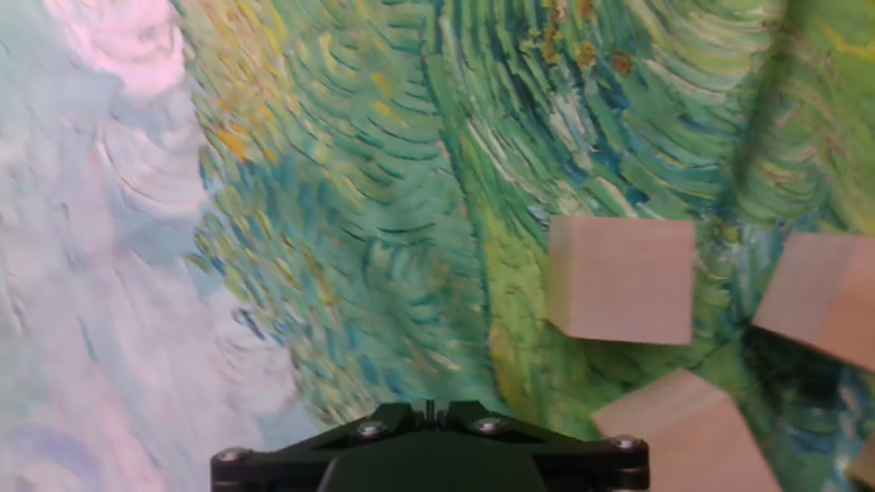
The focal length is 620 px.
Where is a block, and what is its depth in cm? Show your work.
Position in the image: (621, 258)
Opposite edges: (617, 340), (623, 219)
Size in pixels = √((623 − 617)² + (340 − 219)²) = 121 px
Actual size ≈ 5.8 cm
Depth = focal length × actual size ÷ size in pixels = 620 × 5.8 ÷ 121 = 29.7 cm
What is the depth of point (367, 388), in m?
0.350
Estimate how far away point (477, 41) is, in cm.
34.4
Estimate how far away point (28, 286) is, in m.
0.347
